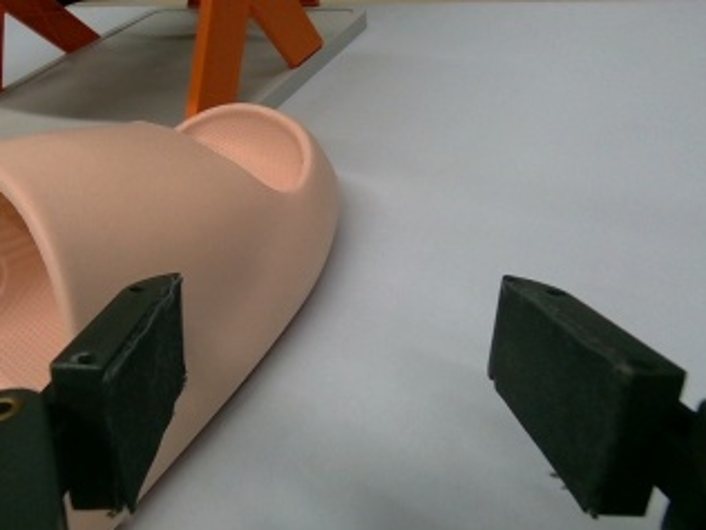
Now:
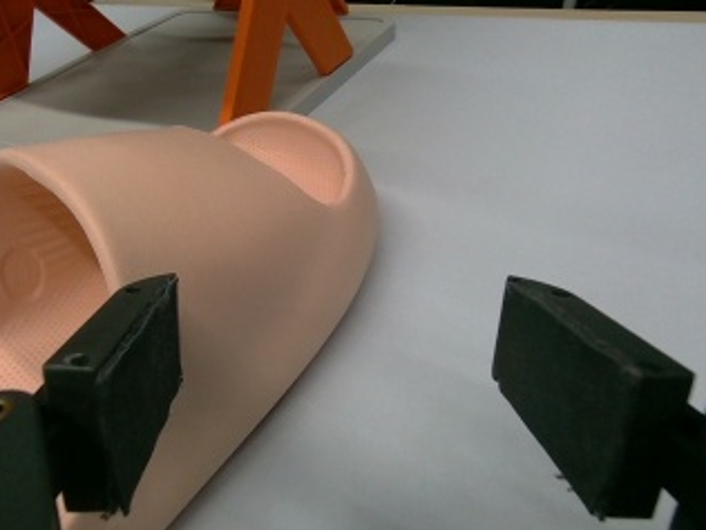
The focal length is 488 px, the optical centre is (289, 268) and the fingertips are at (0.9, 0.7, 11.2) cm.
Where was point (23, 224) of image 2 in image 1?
out of view
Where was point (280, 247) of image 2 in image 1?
[232, 234]
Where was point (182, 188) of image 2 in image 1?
[128, 180]
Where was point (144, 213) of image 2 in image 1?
[88, 205]
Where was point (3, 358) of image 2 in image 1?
out of view
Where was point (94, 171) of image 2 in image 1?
[42, 167]
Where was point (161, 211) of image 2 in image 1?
[106, 203]
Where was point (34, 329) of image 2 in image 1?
out of view
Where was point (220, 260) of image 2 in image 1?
[168, 249]
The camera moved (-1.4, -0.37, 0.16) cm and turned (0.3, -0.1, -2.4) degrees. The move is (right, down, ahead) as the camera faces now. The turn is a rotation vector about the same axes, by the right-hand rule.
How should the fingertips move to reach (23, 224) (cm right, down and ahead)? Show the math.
Same point in image 1: out of view, so can't triangulate
Depth by eye ≈ 16.0 cm
Right of the camera = (x - centre x) × depth / focal length = (23 - 289) × 16.0 / 488 = -8.7 cm
Down from the camera = (y - centre y) × depth / focal length = (224 - 268) × 16.0 / 488 = -1.4 cm
Offset = (right, down, depth) - fingertips = (-8.7, -1.4, 16.0) - (0.9, 0.7, 11.2) = (-9.6, -2.1, 4.8) cm
If I closed now, would that point be between the fingertips? no
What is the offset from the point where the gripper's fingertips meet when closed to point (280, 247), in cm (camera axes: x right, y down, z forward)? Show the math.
Same point in image 1: (232, 234)
Lens distortion: small
Corrected for the turn = (232, 234) rotated by (-0.3, 0.1, 2.4) degrees = (234, 234)
Shift in x = 234 - 280 = -46 px
Pixels from centre = 234 - 289 = -55 px
Depth = (focal length × move right - pixels from centre × move ahead) / shift = (488 × (-1.4) - (-55) × 0.16) / (-46) = (-683.2 - (-8.8)) / (-46) = -674.4 / (-46) = 14.7 cm
Right of the camera = (x - centre x) × depth / focal length = (280 - 289) × 14.7 / 488 = -0.3 cm
Down from the camera = (y - centre y) × depth / focal length = (247 - 268) × 14.7 / 488 = -0.6 cm
Offset = (right, down, depth) - fingertips = (-0.3, -0.6, 14.7) - (0.9, 0.7, 11.2) = (-1.2, -1.3, 3.5) cm
If I closed now, would that point be between the fingertips? no
